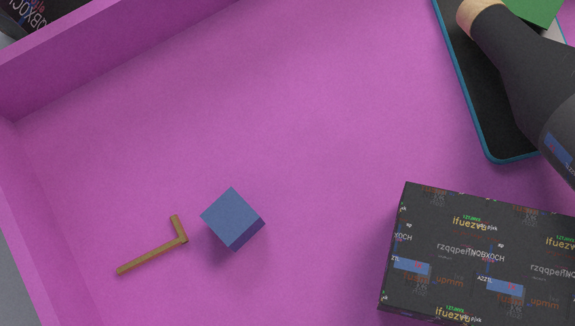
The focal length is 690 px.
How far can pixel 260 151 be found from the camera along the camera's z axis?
476 mm

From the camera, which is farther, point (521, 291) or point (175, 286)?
point (175, 286)

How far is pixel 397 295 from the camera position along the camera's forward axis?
37.8 cm

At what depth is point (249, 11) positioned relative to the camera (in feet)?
1.654

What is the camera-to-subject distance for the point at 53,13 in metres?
0.466

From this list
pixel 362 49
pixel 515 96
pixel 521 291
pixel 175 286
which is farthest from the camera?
pixel 362 49

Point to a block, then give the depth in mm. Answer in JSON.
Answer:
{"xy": [232, 219], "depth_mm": 438}

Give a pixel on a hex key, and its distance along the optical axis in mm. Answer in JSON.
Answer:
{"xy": [158, 250], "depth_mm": 461}

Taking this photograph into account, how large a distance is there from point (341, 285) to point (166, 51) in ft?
0.690

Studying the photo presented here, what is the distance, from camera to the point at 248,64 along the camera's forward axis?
493 mm

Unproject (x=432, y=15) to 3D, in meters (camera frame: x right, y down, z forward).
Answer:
(0.104, -0.105, 0.489)

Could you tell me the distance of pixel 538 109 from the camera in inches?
15.03

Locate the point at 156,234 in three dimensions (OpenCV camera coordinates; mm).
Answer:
(-89, 49, 469)

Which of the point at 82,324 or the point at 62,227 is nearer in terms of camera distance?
the point at 82,324

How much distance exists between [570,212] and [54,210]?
348 mm

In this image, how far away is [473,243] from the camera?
0.381m

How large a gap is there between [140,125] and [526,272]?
0.903ft

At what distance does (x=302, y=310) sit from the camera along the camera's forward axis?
447 mm

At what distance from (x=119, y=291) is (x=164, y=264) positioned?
0.115 feet
